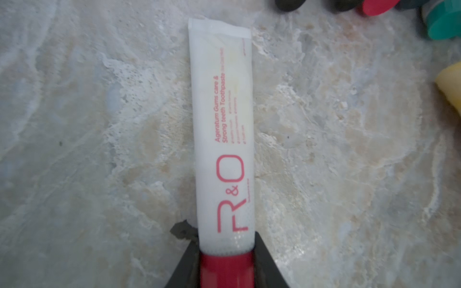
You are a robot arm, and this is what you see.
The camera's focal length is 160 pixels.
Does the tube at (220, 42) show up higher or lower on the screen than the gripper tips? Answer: higher
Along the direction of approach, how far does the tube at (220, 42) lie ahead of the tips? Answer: 6.4 centimeters
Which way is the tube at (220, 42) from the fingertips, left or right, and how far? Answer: 0.5 centimeters left
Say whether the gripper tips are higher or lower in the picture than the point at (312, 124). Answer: lower
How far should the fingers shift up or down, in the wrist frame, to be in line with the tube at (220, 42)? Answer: 9.6 centimeters up
